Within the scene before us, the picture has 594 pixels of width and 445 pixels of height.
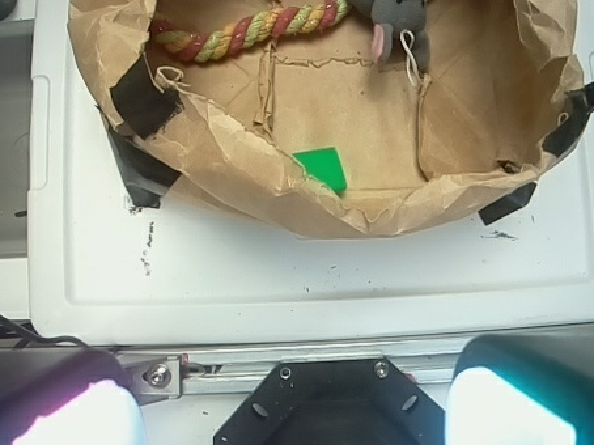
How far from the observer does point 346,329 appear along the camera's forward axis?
284 millimetres

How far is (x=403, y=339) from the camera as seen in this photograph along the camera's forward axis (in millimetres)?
285

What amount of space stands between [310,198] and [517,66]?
21.0 cm

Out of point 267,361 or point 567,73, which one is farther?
point 267,361

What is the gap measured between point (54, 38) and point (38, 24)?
0.061 ft

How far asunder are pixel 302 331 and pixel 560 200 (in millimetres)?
197

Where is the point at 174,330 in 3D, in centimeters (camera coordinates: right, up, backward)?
(-8.1, -7.2, -28.3)

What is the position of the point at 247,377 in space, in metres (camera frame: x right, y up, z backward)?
(-0.032, -0.101, -0.278)

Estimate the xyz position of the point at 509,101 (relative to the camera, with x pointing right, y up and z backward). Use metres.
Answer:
(0.145, 0.082, -0.294)

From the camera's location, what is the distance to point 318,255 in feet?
0.947

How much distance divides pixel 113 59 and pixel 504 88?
0.253 metres

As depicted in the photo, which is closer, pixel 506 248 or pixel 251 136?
pixel 251 136

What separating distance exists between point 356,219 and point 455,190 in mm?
42

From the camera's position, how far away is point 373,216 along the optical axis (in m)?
0.167

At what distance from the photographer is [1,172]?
0.981ft

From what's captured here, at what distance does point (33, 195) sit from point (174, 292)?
0.122 metres

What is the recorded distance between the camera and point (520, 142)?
0.280 metres

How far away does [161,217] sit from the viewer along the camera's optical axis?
290mm

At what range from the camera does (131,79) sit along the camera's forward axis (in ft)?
0.555

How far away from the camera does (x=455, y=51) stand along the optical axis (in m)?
0.302

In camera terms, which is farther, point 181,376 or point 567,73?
point 181,376
